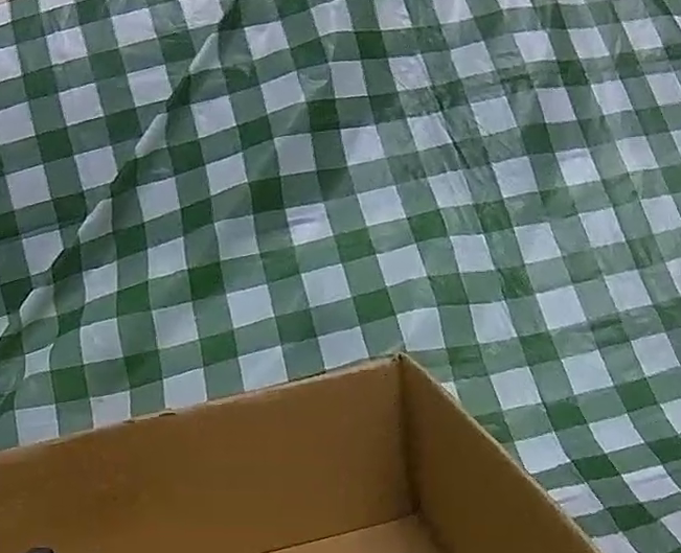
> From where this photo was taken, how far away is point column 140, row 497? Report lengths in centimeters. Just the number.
41.4
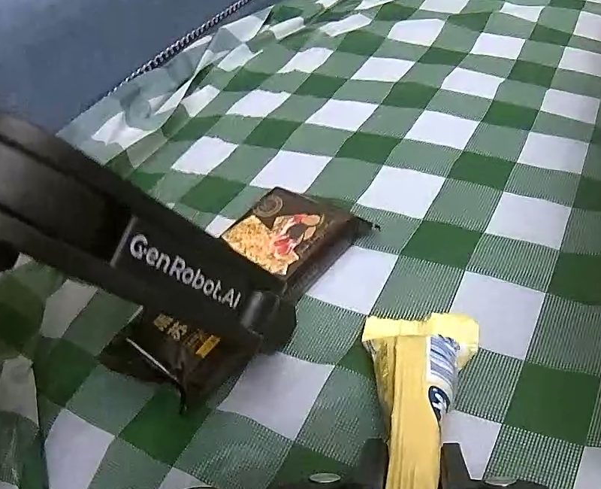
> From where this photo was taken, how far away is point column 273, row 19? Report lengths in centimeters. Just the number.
45.3
